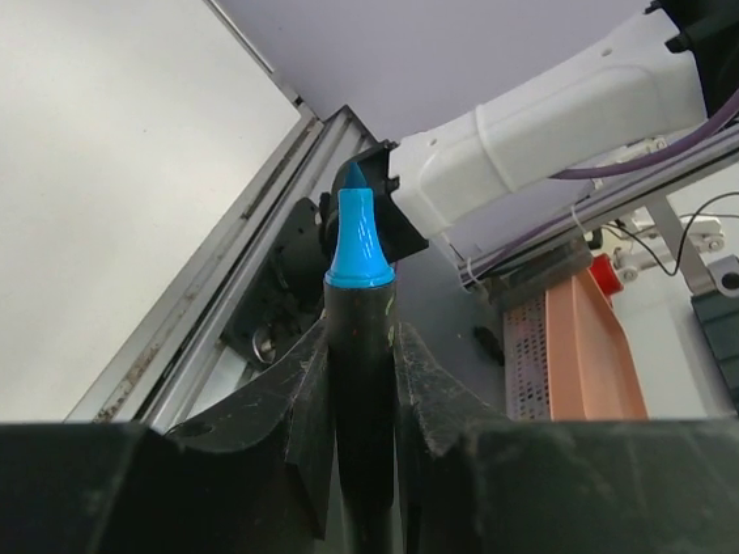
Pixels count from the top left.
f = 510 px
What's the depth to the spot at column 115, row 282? That's 336 millimeters.
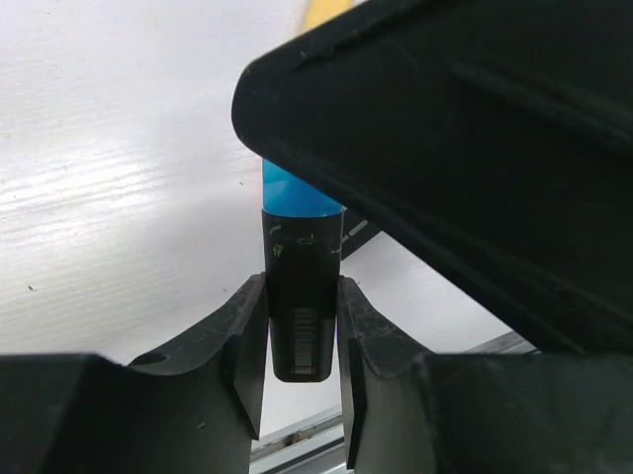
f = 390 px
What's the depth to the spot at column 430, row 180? That's 57 millimeters.
